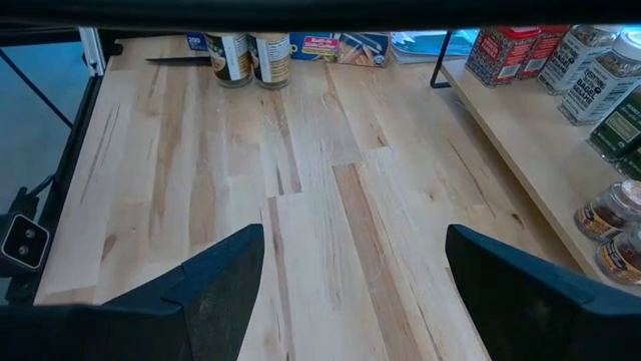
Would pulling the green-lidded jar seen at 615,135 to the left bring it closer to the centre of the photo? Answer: Yes
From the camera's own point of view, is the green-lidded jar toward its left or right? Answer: Right
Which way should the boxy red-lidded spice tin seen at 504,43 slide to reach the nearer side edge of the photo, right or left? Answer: Right
